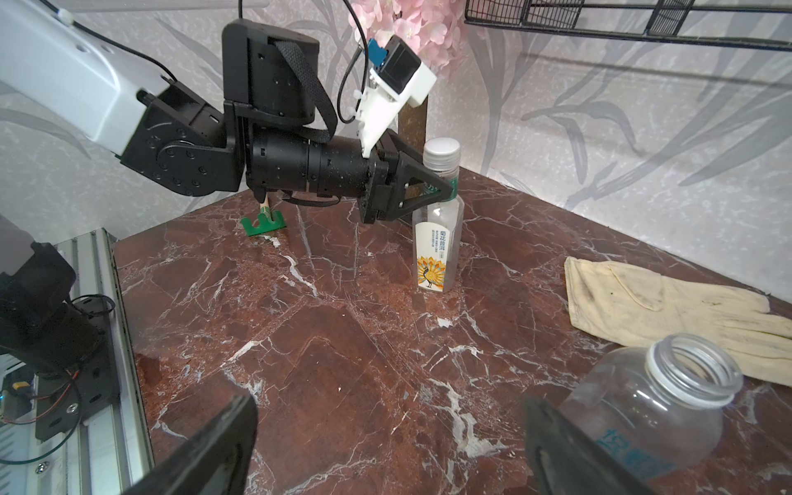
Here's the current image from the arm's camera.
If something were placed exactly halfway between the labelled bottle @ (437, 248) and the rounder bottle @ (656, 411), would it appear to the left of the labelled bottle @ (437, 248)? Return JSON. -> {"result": "no"}
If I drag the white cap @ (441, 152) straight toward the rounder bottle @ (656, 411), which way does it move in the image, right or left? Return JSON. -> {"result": "right"}
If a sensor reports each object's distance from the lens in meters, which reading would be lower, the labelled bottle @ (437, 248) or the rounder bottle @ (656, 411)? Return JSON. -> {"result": "the rounder bottle"}
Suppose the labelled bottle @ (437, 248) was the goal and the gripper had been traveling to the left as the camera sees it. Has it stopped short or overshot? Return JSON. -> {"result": "overshot"}
